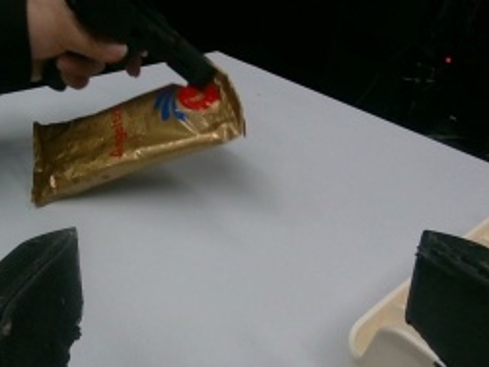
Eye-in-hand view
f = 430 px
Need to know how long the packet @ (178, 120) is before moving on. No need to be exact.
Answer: 20cm.
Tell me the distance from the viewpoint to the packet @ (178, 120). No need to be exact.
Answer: 37cm.
